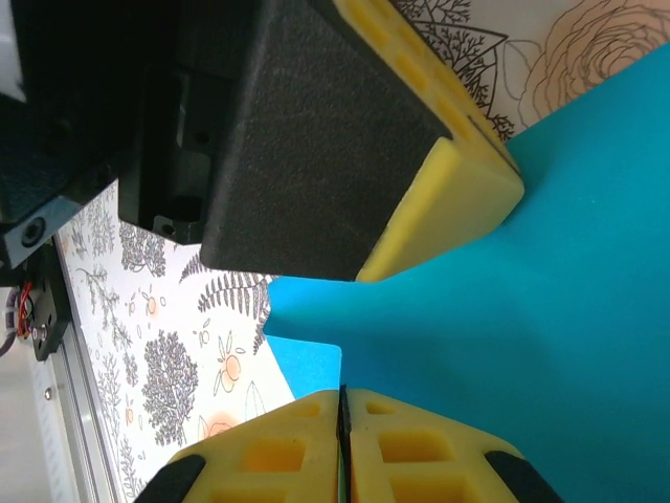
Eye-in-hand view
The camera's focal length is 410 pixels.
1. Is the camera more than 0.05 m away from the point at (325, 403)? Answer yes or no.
yes
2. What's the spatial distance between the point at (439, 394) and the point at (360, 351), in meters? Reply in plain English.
The estimated distance from the point at (360, 351) to the point at (439, 394) is 0.024 m.
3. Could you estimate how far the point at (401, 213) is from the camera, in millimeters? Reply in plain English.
Along the camera's viewing axis, the point at (401, 213) is 74 mm out.
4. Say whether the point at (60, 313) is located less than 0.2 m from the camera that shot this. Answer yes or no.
no
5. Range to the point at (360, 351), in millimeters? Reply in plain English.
The camera sees the point at (360, 351) at a depth of 111 mm.
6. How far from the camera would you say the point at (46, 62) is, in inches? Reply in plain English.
Relative to the camera, the point at (46, 62) sits at a depth of 1.9 in.
